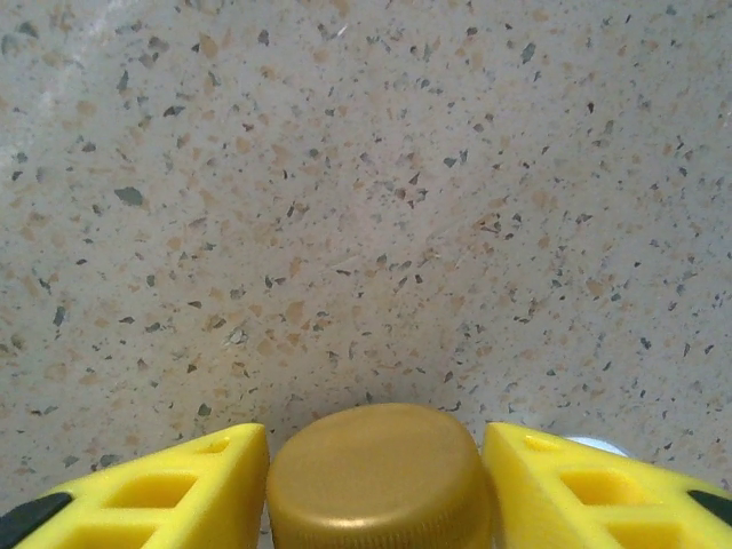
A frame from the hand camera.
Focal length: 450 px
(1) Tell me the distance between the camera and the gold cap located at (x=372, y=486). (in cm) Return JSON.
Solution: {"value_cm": 7.0}
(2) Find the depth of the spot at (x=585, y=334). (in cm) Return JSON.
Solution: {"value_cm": 11.7}
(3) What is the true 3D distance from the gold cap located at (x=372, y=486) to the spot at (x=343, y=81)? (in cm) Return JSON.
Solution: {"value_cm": 7.6}
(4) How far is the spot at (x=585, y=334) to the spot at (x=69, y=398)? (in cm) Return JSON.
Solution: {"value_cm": 12.2}
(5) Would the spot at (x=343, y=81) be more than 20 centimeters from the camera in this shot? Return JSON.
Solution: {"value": false}
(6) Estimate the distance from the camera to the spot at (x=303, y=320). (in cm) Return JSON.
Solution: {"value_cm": 10.0}
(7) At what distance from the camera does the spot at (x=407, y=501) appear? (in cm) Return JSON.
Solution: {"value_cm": 6.6}
